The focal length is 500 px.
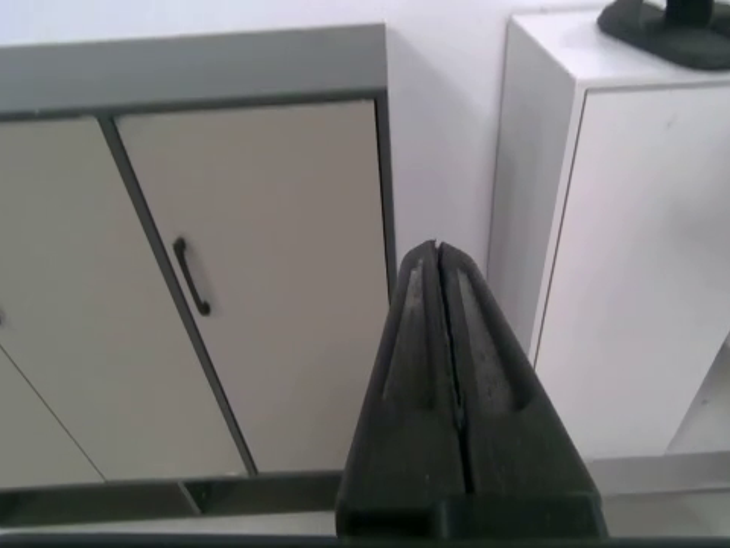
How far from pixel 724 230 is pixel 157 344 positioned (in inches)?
25.97

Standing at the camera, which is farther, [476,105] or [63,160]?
[476,105]

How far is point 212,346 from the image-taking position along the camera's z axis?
0.64m

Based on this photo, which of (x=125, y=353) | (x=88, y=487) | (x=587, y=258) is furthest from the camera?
(x=88, y=487)

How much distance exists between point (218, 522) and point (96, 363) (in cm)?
42.7

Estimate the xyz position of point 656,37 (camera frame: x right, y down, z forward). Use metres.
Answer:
(0.276, -0.224, 0.464)

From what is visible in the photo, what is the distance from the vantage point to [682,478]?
0.87 meters

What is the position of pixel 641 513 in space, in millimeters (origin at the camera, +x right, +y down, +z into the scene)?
(486, 422, 856)

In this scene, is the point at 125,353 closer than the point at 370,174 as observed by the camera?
No

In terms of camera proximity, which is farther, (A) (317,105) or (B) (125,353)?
(B) (125,353)

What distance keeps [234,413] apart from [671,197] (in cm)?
60.5

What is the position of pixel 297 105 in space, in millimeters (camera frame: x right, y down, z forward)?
(-58, -145, 441)

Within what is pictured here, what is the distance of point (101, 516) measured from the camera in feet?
3.12

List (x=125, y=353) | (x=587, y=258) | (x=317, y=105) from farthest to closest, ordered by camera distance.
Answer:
1. (x=125, y=353)
2. (x=587, y=258)
3. (x=317, y=105)

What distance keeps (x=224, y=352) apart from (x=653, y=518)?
2.566ft

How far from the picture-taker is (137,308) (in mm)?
598

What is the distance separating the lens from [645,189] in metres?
0.48

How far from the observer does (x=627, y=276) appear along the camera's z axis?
55.1cm

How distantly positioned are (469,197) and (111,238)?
50.3cm

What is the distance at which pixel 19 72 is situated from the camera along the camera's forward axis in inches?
22.63

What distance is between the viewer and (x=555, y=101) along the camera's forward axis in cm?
48.0

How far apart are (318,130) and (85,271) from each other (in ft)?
1.03

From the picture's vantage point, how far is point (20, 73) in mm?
568
